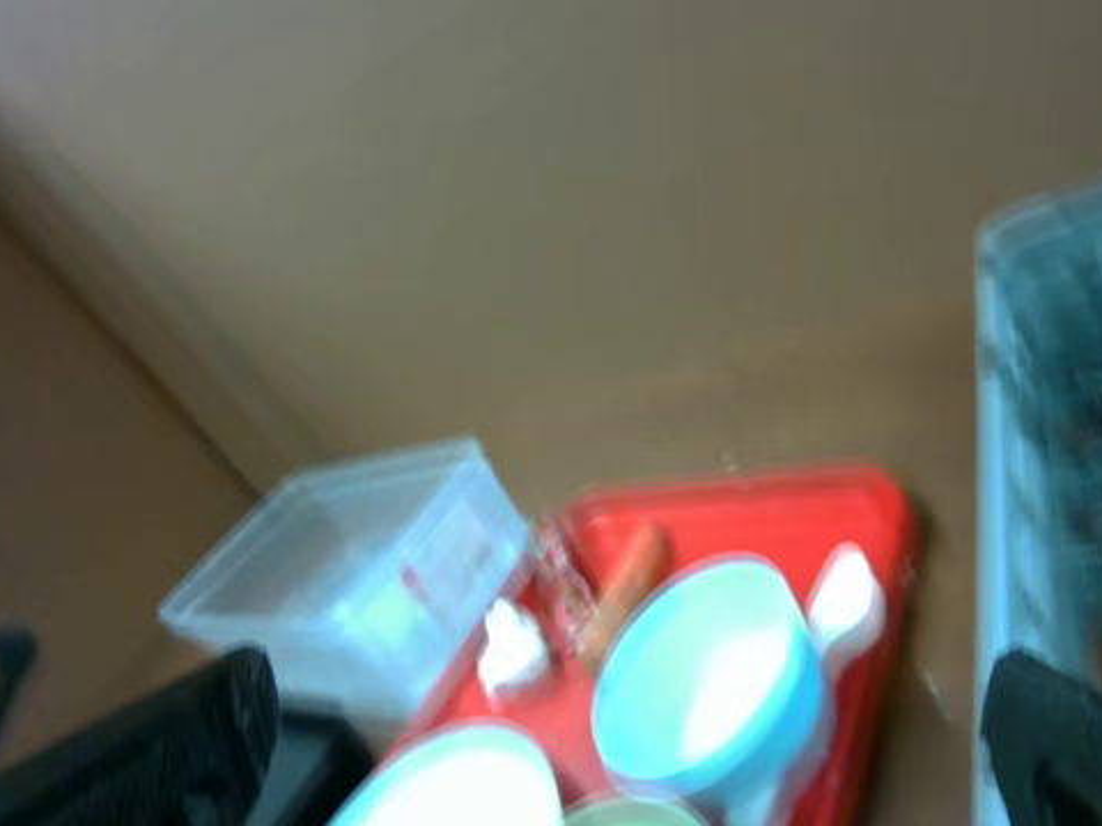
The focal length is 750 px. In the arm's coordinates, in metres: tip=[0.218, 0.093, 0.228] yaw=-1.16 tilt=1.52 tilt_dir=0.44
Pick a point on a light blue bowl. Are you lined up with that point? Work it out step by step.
Light blue bowl: at (712, 700)
Spot straight below the gripper: below the image
Offset right in the image ~ -0.083 m
Offset up in the image ~ 0.207 m
Image right, in the arm's axes = (cos(yaw), sin(yaw)) = (cos(-1.16), sin(-1.16)) = (0.399, -0.917)
Image up, in the arm's axes = (-sin(yaw), cos(yaw)) = (0.917, 0.399)
Move = offset right * image right + offset up * image up = -0.083 * (0.399, -0.917) + 0.207 * (0.917, 0.399) = (0.157, 0.159) m
Target = tip + move = (0.218, 0.093) + (0.157, 0.159) = (0.375, 0.252) m
Distance to move = sqrt(0.157**2 + 0.159**2) = 0.223 m
Lined up (within 0.02 m)? 0.223 >= 0.02, so no
